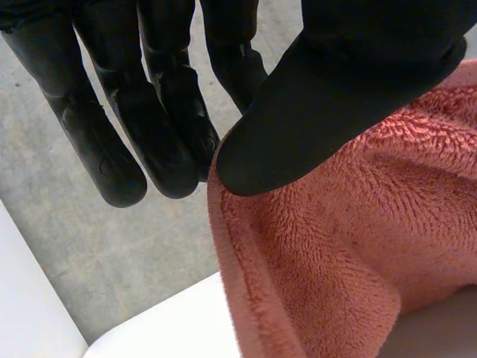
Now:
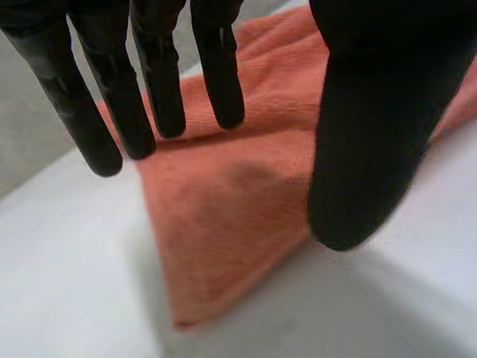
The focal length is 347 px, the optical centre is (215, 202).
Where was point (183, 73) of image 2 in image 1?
hidden
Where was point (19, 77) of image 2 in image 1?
[161, 217]
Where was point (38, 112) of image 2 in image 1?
[170, 248]
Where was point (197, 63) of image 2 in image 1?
hidden
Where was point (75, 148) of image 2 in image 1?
[195, 285]
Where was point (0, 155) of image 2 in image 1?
[129, 283]
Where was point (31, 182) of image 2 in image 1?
[150, 314]
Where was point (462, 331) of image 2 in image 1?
out of view
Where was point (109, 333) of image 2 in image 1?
out of view
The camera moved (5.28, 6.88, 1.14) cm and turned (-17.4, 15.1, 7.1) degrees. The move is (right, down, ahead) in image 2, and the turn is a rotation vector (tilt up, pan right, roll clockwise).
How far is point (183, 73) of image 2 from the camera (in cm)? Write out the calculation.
Same point in image 1: hidden, so can't triangulate
Depth by eye ≈ 64.5 cm
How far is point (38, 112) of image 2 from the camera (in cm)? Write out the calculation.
Same point in image 1: (170, 248)
Lens distortion: small
With the camera's turn undone = (170, 248) rotated by (17.4, -15.1, -7.1) degrees = (70, 153)
Parallax in y = 153 - 112 = 41 px
Pixels from centre = 153 - 202 = -49 px
Depth = (focal length * move down - pixels from centre * move ahead) / parallax = (347 * 6.88 - (-49) * 1.14) / 41 = (2387.36 - (-55.86)) / 41 = 2443.22 / 41 = 59.6 cm
